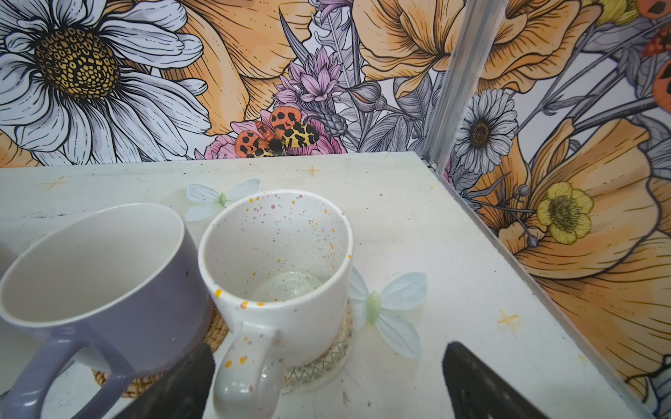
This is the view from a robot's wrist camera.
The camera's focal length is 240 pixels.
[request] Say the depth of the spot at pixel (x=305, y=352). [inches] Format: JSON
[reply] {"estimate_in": 5.5}
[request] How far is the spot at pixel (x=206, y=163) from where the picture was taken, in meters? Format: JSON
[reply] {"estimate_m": 0.393}
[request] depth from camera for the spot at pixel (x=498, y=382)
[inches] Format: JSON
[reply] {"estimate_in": 2.8}
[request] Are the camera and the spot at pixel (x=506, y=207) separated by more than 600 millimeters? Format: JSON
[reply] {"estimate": false}
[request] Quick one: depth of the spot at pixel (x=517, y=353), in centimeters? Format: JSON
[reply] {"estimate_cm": 19.1}
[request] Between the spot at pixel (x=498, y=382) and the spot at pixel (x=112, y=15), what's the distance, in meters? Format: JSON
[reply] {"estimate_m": 0.492}
